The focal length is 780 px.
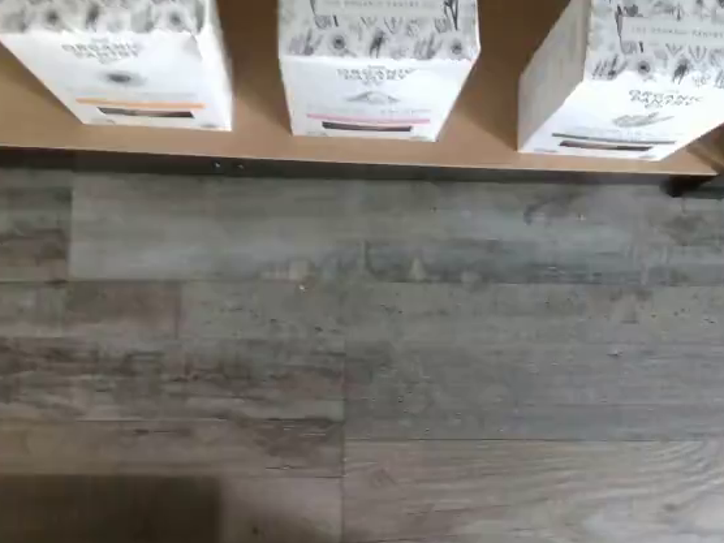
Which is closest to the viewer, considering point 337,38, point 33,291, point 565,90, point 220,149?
point 337,38

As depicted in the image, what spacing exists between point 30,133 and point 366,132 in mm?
272

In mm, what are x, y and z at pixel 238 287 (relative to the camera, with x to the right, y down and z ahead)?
(-111, 14, 709)

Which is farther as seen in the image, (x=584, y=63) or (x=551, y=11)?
(x=551, y=11)

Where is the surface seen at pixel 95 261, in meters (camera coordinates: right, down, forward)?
(-0.238, -0.009, 0.707)

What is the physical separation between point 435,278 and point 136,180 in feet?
0.937

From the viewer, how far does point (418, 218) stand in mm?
726

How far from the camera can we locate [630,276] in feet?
2.386

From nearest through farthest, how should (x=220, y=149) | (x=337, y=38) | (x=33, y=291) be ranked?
(x=337, y=38)
(x=220, y=149)
(x=33, y=291)

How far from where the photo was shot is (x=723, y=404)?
0.717 m

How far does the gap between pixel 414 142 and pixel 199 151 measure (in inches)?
7.01

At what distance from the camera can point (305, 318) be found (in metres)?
0.708

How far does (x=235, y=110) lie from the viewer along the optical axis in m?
0.657

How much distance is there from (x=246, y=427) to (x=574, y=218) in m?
0.357

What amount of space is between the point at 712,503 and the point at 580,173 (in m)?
0.321

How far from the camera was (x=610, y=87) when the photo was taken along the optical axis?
0.495 m

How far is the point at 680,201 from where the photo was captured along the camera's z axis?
2.426 feet

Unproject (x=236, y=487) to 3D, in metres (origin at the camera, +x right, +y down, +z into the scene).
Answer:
(-0.111, 0.190, 0.686)

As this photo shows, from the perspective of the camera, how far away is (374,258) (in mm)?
718

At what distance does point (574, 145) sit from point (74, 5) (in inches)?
14.71

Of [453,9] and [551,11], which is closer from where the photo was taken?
[453,9]

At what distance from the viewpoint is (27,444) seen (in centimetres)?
68.4

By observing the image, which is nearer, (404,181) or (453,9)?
(453,9)
